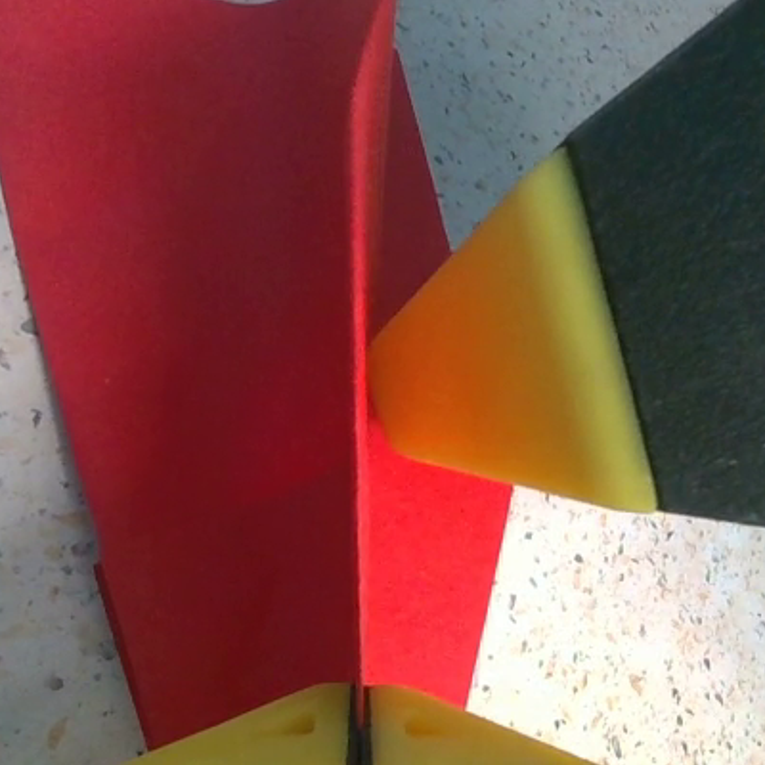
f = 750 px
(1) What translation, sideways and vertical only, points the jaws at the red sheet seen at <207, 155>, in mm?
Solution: You'd go 29 millimetres to the left and 59 millimetres up.
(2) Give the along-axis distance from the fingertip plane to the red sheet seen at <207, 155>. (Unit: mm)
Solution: 77 millimetres in the pointing direction.
